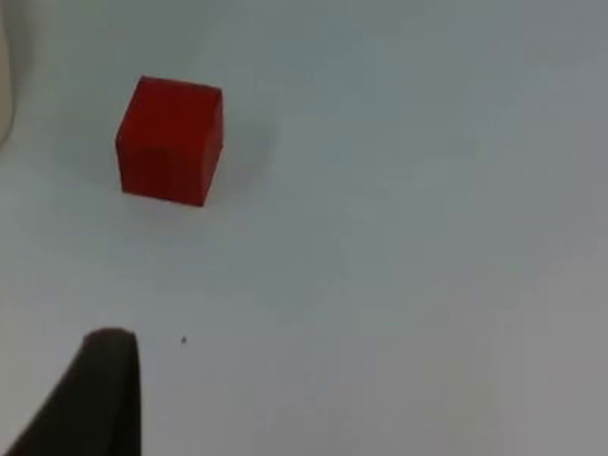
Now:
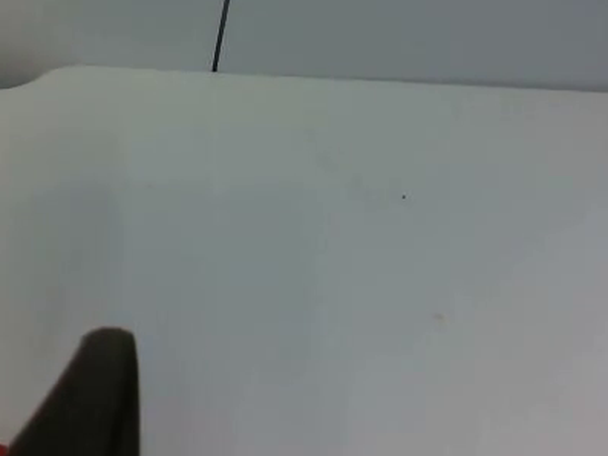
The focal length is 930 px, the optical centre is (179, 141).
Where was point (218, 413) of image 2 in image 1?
[347, 89]
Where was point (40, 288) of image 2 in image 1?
[184, 9]
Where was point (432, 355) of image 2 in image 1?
[551, 44]
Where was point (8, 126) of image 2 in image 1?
out of view
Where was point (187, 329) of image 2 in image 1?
[317, 33]
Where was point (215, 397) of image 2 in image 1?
[344, 78]
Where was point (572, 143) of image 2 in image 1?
out of view
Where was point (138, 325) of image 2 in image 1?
[272, 31]
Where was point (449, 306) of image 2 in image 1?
[567, 9]
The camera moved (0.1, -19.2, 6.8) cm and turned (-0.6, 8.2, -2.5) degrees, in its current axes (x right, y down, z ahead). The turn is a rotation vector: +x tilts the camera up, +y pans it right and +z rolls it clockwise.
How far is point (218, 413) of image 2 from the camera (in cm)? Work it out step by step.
In image 1: (347, 89)
Lens distortion: small
With the camera's turn undone = (347, 89) rotated by (0.6, -8.2, 2.5) degrees = (214, 84)
Shift in y = 84 − 413 = -329 px
Pixels from centre = 84 − 141 = -57 px
Depth = (focal length × move down − pixels from centre × move ahead) ÷ shift = (930 × (-19.2) − (-57) × 6.8) ÷ (-329) = (-17856 − (-387.6)) ÷ (-329) = -17468.4 ÷ (-329) = 53.1 cm
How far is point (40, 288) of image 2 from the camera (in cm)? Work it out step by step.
In image 1: (184, 9)
Lens distortion: small
With the camera's turn undone = (184, 9) rotated by (0.6, -8.2, 2.5) degrees = (56, -5)
Shift in y = -5 − 288 = -293 px
Pixels from centre = -5 − 141 = -146 px
Depth = (focal length × move down − pixels from centre × move ahead) ÷ shift = (930 × (-19.2) − (-146) × 6.8) ÷ (-293) = (-17856 − (-992.8)) ÷ (-293) = -16863.2 ÷ (-293) = 57.6 cm
